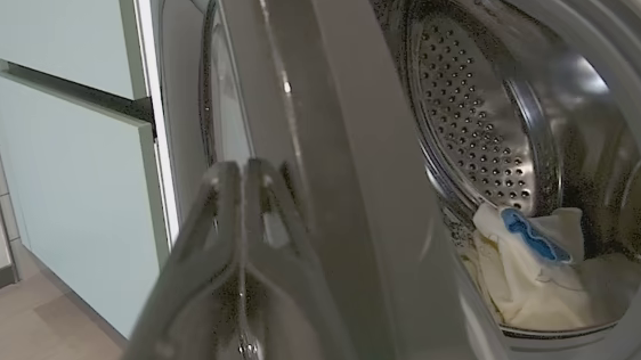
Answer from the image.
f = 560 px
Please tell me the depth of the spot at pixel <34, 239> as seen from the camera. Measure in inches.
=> 40.4 inches
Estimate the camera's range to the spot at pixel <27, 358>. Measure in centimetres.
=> 94.5 centimetres
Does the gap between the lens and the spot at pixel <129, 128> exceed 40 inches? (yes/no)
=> No
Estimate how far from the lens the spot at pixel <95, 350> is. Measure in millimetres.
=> 964 millimetres
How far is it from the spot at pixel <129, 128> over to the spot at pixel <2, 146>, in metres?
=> 0.524 metres
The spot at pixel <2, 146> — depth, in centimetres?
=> 98.0 centimetres
